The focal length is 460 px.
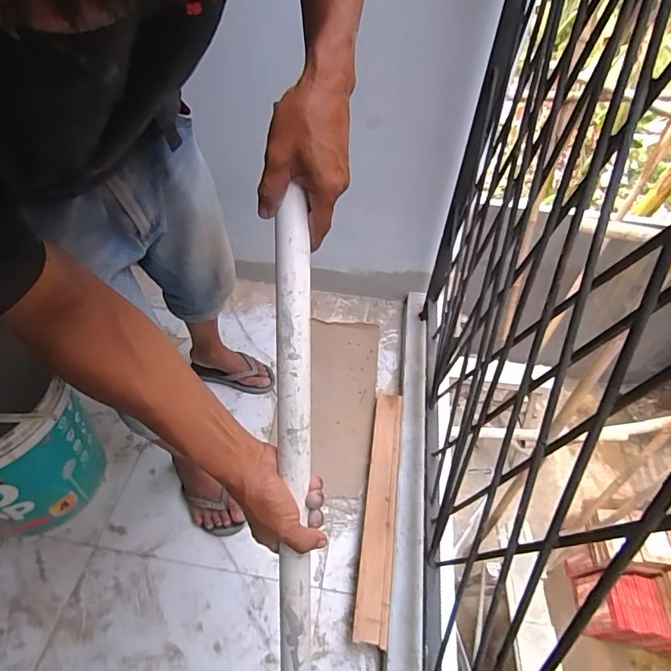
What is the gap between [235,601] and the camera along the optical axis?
0.91m

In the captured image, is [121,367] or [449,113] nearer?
[121,367]

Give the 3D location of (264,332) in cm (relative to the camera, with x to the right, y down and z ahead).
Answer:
(-21.6, -1.0, 138.2)

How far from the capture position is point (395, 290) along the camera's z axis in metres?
1.51

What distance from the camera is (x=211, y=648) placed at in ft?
2.82

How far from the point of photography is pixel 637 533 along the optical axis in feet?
0.93

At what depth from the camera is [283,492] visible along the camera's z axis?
430 millimetres

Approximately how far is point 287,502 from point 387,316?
3.592ft

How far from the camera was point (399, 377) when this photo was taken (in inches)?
51.56

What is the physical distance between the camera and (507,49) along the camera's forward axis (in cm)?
84.1

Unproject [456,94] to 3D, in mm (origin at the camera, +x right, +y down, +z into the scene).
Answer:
(273, -544, 1029)

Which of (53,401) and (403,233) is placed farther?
(403,233)

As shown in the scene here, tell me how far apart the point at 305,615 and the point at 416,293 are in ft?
3.53

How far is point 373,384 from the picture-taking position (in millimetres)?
1287

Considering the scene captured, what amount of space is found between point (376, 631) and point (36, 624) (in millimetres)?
646

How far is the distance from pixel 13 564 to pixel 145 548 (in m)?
0.26

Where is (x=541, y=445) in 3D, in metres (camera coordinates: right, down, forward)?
(0.200, 0.107, 0.441)

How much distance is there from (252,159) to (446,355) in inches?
27.36

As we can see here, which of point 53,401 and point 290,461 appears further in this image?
point 53,401

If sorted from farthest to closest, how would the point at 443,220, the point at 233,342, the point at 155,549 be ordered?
the point at 233,342, the point at 443,220, the point at 155,549

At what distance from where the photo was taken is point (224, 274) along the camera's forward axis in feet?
2.81

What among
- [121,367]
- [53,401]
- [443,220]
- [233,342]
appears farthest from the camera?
[233,342]

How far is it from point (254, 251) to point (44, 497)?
71.8cm
